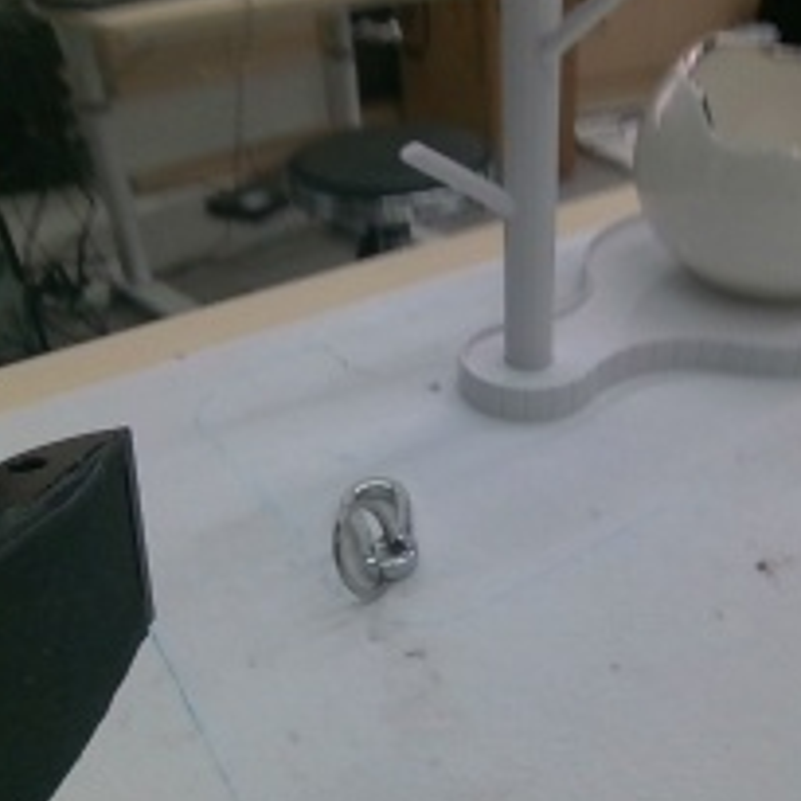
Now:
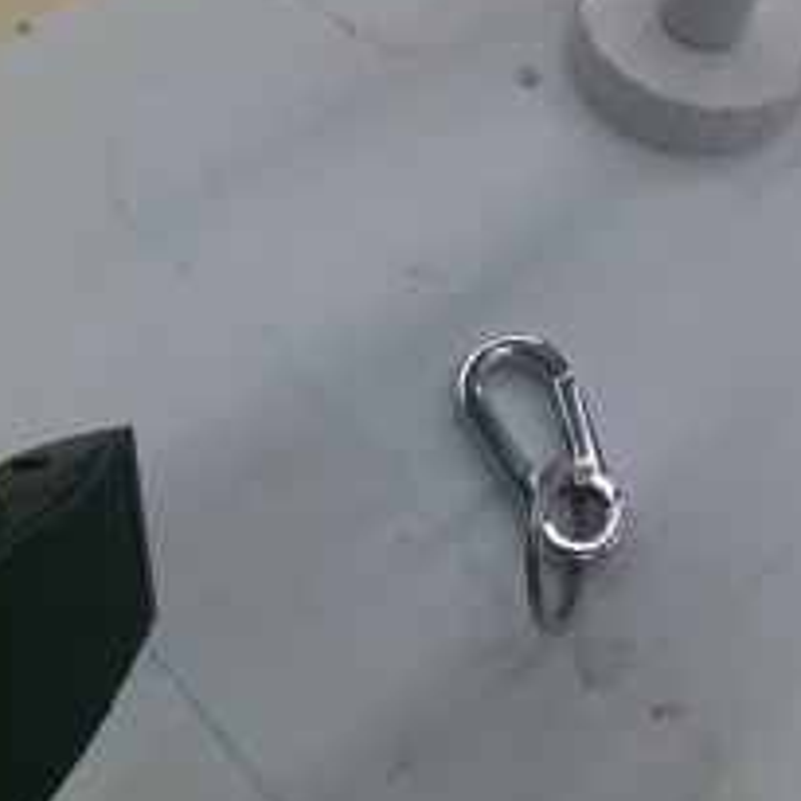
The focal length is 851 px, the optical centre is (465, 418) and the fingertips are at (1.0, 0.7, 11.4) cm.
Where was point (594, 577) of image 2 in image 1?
[394, 588]
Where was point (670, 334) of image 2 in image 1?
[476, 489]
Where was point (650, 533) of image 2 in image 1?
[434, 573]
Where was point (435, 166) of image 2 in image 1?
[369, 417]
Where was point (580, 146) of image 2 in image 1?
[453, 415]
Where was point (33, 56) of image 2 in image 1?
[180, 367]
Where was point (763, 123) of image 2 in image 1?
[553, 402]
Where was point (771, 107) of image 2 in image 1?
[553, 391]
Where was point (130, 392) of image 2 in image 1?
[170, 494]
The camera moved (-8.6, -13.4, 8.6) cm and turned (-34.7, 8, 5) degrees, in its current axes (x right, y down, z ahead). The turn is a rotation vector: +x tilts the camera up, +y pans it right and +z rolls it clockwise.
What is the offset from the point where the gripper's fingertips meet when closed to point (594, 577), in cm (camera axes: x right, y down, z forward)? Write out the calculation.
In image 1: (394, 588)
Lens distortion: small
Corrected for the turn = (394, 588) rotated by (34.7, -8, -5) degrees = (252, 60)
Shift in y = 60 - 577 = -517 px
Pixels from centre = 60 - 418 = -358 px
Depth = (focal length · move down - pixels from centre · move ahead) / shift = (851 · (-13.4) - (-358) · 8.6) / (-517) = (-11403.4 - (-3078.8)) / (-517) = -8324.6 / (-517) = 16.1 cm
Right of the camera = (x - centre x) · depth / focal length = (594 - 465) · 16.1 / 851 = 2.4 cm
Down from the camera = (y - centre y) · depth / focal length = (577 - 418) · 16.1 / 851 = 3.0 cm
From the fingertips = (right, down, depth) - fingertips = (2.4, 3.0, 16.1) - (1.0, 0.7, 11.4) = (1.4, 2.3, 4.7) cm
Between the fingers? no
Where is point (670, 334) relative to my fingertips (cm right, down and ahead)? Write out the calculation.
In image 1: (476, 489)
Lens distortion: small
Corrected for the turn = (476, 489) rotated by (34.7, -8, -5) degrees = (327, -70)
Shift in y = -70 - 334 = -404 px
Pixels from centre = -70 - 418 = -488 px
Depth = (focal length · move down - pixels from centre · move ahead) / shift = (851 · (-13.4) - (-488) · 8.6) / (-404) = (-11403.4 - (-4196.8)) / (-404) = -7206.6 / (-404) = 17.8 cm
Right of the camera = (x - centre x) · depth / focal length = (670 - 465) · 17.8 / 851 = 4.3 cm
Down from the camera = (y - centre y) · depth / focal length = (334 - 418) · 17.8 / 851 = -1.8 cm
From the fingertips = (right, down, depth) - fingertips = (4.3, -1.8, 17.8) - (1.0, 0.7, 11.4) = (3.3, -2.5, 6.4) cm
Between the fingers? no
